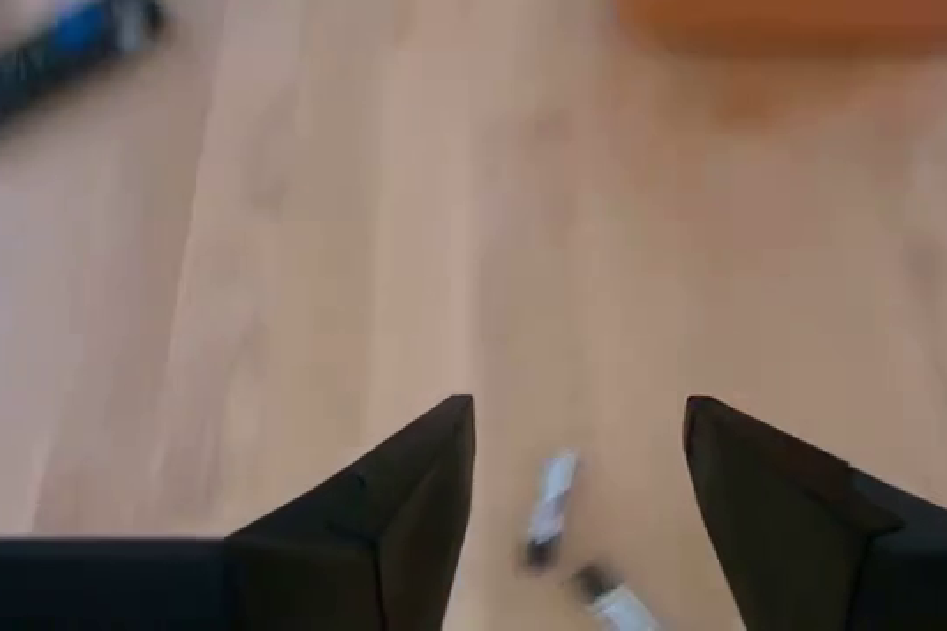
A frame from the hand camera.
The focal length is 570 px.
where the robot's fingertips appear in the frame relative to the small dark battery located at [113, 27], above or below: below
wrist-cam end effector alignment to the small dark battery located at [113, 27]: 9.2 inches to the left, 3.8 inches up
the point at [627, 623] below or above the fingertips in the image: below
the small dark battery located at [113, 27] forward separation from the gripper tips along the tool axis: 9.1 inches
